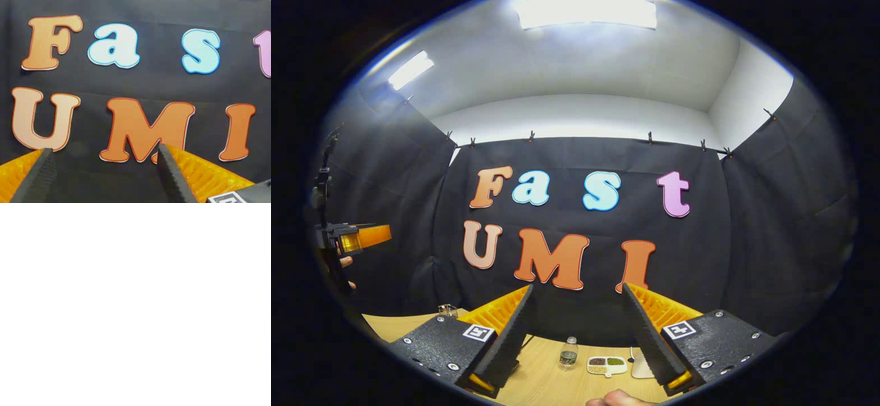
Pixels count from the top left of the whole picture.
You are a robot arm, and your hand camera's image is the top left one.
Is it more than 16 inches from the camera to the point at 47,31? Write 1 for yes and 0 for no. 1
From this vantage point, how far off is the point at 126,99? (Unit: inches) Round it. 34 inches
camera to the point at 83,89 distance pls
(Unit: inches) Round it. 34 inches
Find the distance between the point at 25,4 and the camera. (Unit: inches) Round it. 35 inches
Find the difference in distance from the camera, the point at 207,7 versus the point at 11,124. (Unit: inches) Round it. 7 inches
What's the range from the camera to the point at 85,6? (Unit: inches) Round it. 37 inches
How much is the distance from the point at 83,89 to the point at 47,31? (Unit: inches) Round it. 15 inches
